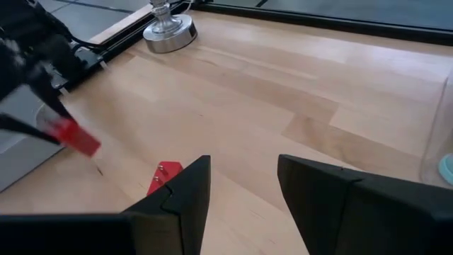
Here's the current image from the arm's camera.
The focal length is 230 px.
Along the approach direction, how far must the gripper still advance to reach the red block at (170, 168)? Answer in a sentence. Projected onto the approach axis, the distance from the fingertips to the red block at (170, 168) comes to 13.0 centimetres.
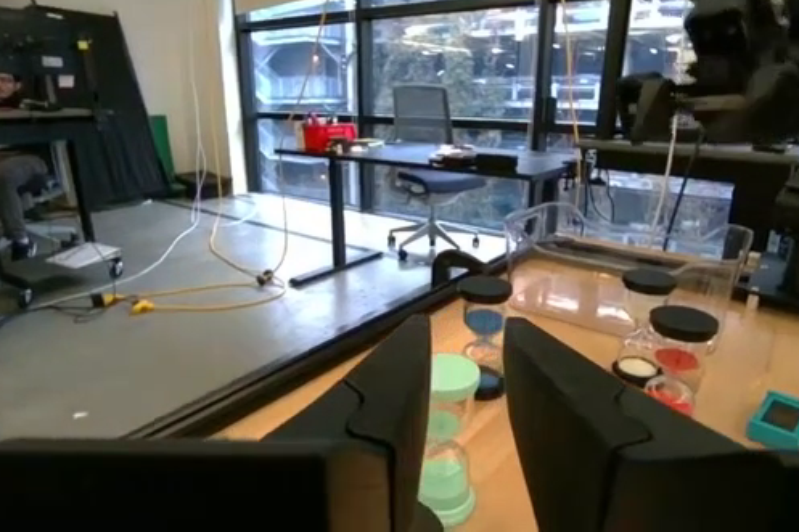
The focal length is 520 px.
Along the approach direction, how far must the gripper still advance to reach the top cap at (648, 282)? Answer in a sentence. Projected onto the approach axis, the distance from the fingertips to the top cap at (648, 282) comes to 31.4 centimetres.
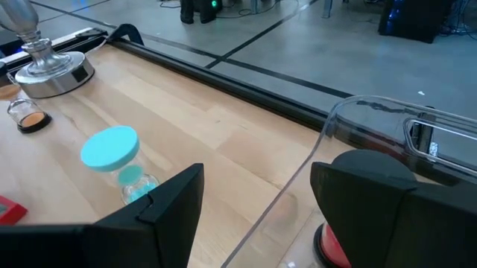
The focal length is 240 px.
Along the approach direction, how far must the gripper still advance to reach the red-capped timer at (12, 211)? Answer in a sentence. Projected onto the approach axis, the distance from the fingertips to the red-capped timer at (12, 211) comes to 11.6 centimetres.
